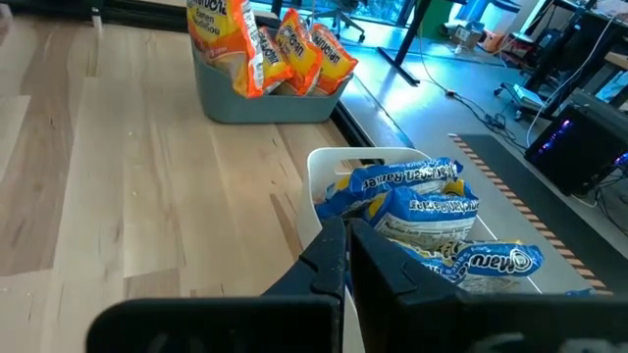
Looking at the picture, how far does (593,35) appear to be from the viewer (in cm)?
267.7

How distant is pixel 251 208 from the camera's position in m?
0.321

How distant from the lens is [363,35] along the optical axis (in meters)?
3.463

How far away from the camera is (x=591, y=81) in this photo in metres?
2.641

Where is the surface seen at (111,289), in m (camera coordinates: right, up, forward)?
(-0.152, -0.083, 0.229)

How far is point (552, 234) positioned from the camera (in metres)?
1.888

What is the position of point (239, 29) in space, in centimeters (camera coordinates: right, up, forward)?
(-8.5, 15.4, 33.3)

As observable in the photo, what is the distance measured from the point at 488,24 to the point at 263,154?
5.372m

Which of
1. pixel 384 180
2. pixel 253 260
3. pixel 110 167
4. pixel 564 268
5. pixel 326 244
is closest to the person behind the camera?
pixel 326 244

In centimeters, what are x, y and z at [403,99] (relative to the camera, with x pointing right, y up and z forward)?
(71.2, 65.8, 271.4)

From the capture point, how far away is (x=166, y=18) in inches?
21.78

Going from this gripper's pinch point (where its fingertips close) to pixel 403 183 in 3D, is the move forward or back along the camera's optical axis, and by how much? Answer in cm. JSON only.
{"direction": "forward", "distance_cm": 13.9}

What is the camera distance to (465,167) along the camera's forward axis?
7.136 feet

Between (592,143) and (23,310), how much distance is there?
286.9 centimetres

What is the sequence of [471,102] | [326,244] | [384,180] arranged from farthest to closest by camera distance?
[471,102] → [384,180] → [326,244]

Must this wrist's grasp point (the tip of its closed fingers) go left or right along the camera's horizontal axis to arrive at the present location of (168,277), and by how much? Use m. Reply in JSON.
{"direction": "left", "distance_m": 0.129}

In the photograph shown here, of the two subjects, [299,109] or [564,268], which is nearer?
[299,109]

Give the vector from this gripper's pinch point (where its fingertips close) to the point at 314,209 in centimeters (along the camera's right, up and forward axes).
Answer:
(-1.5, -0.9, 15.4)

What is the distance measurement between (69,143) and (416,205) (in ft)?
1.103

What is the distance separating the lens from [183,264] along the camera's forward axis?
258mm

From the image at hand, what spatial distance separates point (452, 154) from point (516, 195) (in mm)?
485

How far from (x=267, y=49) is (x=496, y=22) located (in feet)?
17.394

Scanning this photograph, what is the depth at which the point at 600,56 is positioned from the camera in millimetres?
2556

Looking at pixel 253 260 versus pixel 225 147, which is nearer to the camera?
pixel 253 260

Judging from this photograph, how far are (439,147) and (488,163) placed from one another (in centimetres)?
38.5

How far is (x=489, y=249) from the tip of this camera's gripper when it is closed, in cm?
14.3

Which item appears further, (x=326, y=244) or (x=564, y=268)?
(x=564, y=268)
